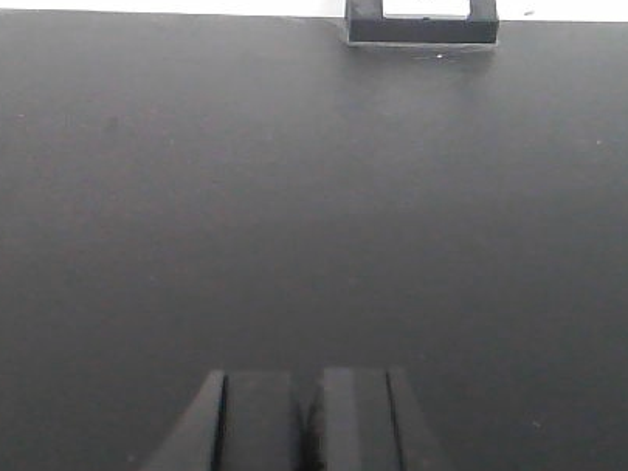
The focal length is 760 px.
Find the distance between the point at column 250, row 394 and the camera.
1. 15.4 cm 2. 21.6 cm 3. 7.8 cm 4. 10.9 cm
4.

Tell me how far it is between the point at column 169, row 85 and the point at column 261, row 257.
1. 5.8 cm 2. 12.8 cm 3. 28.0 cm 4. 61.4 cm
3.

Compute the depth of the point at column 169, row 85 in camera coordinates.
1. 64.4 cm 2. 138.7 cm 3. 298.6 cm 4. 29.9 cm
1.

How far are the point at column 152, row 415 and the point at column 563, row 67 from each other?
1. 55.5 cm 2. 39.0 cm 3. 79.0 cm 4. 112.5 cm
1.

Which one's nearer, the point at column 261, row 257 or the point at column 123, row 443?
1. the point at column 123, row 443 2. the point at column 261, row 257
1.

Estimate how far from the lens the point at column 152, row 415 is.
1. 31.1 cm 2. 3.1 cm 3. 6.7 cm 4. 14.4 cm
1.

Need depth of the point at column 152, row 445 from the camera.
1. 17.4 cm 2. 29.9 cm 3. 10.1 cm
2.

